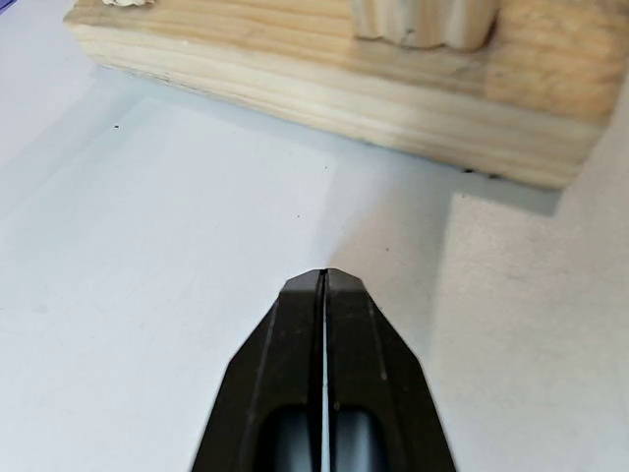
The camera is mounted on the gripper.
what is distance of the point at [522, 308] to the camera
Maybe 9.3 centimeters.
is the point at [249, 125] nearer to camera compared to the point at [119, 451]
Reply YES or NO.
NO.
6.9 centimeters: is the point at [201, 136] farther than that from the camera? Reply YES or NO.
YES.
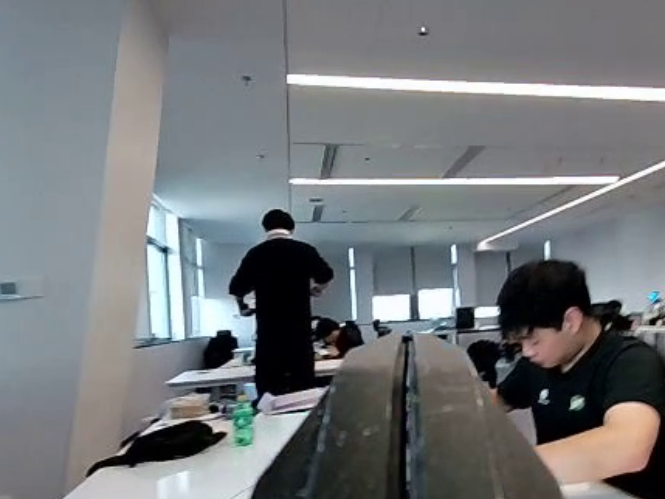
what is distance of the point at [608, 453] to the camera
Maybe 71.2 centimeters.
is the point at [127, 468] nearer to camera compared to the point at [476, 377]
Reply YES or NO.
NO.
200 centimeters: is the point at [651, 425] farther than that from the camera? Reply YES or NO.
NO.
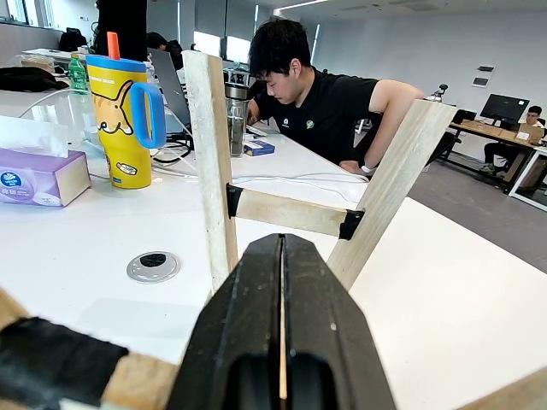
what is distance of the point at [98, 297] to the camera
Maybe 24.7 centimeters.
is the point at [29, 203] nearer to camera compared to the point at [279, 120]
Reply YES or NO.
YES.
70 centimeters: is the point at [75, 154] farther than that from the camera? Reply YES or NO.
NO.
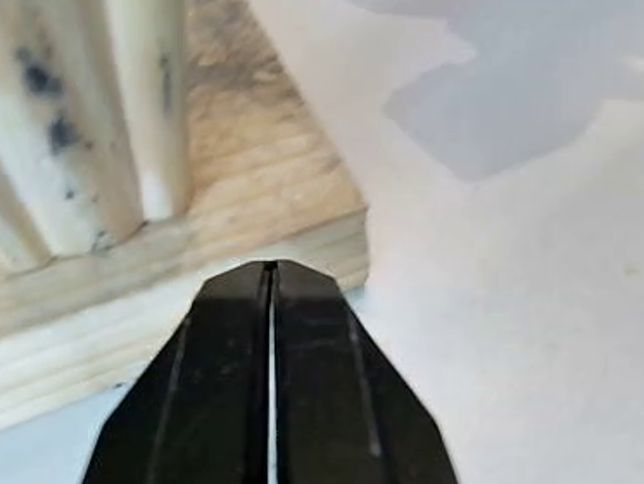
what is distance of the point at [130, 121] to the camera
Maybe 10.3 centimeters.
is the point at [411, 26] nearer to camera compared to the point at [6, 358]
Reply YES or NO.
NO.
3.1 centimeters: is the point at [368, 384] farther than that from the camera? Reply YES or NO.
YES.
